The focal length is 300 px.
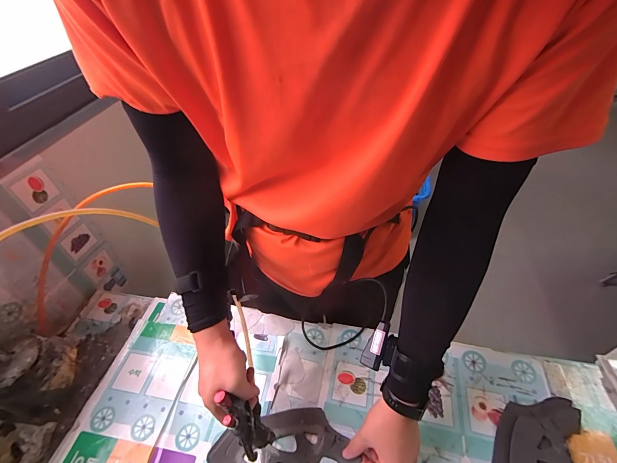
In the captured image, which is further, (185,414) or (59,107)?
(59,107)

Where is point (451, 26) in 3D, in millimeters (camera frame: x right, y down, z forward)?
(97, -140, 203)

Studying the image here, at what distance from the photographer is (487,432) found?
0.482 m

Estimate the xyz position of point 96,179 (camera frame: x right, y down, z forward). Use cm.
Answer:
(-47.9, -11.8, 67.8)

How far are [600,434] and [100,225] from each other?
1051mm

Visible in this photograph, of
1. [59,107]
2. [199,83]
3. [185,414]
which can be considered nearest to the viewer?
[199,83]

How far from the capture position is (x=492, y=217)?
34.7cm

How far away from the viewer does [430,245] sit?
1.325 ft

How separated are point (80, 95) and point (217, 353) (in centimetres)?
63.0

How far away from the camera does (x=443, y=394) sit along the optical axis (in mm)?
520

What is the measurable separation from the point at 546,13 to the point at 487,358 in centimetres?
55.3

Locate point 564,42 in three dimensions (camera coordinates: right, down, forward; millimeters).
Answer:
(181, -134, 211)

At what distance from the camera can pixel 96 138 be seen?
2.205 feet

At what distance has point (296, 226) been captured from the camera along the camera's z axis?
1.237 feet

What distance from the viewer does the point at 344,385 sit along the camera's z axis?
21.19 inches

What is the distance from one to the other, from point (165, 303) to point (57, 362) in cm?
20.6

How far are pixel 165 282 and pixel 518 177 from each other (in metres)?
1.007

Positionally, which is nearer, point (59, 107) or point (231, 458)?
point (231, 458)

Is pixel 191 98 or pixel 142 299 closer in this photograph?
pixel 191 98

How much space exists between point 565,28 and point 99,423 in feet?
2.559

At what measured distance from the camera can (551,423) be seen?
18.56 inches

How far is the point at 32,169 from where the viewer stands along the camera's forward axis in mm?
568

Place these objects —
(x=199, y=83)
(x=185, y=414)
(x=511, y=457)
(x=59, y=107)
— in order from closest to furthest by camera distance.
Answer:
1. (x=199, y=83)
2. (x=511, y=457)
3. (x=185, y=414)
4. (x=59, y=107)
